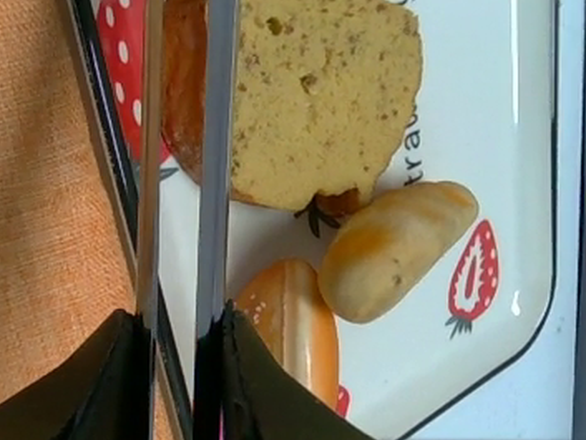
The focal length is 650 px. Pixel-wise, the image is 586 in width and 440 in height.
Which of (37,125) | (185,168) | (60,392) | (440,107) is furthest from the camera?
(440,107)

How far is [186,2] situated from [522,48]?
218 millimetres

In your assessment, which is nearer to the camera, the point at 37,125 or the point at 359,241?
the point at 37,125

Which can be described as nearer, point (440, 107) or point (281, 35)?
point (281, 35)

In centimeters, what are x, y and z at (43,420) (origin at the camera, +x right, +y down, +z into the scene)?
(-3.2, 2.6, 7.9)

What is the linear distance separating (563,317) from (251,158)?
0.332 meters

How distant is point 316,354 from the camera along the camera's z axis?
25.2cm

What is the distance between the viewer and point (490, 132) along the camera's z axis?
37.4 centimetres

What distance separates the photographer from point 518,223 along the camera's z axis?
16.15 inches

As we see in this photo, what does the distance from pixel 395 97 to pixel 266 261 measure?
89mm

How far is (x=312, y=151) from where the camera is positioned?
263 millimetres

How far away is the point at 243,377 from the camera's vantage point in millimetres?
100

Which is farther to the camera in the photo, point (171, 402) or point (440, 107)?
point (440, 107)

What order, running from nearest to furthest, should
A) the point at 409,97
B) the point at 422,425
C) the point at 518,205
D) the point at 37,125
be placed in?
the point at 37,125 → the point at 409,97 → the point at 422,425 → the point at 518,205

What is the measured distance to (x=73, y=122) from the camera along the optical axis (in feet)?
0.683

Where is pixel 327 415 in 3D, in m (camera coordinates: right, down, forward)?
(0.005, 0.026, 0.087)

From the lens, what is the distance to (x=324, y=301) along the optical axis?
0.815 ft

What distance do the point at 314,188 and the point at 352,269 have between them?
0.152ft

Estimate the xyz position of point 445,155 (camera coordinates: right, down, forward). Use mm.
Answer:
(78, -33, 354)

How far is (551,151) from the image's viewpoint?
407 millimetres

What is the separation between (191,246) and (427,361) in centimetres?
18.2

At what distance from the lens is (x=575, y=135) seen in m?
0.447

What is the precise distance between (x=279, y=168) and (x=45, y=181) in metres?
0.090
